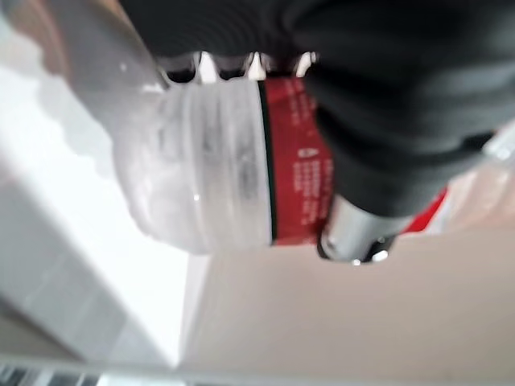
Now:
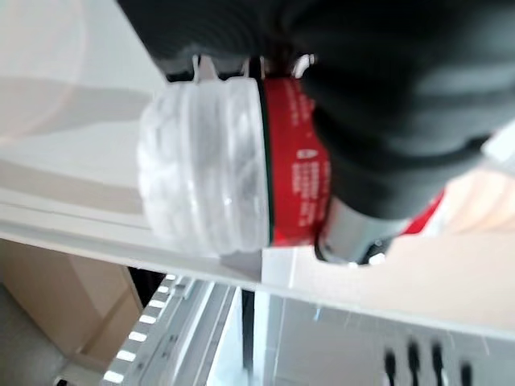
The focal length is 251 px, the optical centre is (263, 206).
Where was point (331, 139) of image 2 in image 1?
on the gripper
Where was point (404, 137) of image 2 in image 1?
on the gripper
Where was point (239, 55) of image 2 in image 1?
on the gripper
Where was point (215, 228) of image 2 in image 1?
moved
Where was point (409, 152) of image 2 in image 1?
on the gripper
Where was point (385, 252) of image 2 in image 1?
on the gripper
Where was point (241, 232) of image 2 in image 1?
moved
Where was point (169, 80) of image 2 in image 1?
on the gripper
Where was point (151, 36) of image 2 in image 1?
on the gripper
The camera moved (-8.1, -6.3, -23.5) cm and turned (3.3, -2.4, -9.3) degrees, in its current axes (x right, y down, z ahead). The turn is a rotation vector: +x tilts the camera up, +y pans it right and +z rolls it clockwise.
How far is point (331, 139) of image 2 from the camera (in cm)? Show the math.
Same point in image 1: it moves with the camera, so can't triangulate
Estimated depth ≈ 6.3 cm
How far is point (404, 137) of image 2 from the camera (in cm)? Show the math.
Same point in image 1: it moves with the camera, so can't triangulate
Estimated depth ≈ 5.0 cm
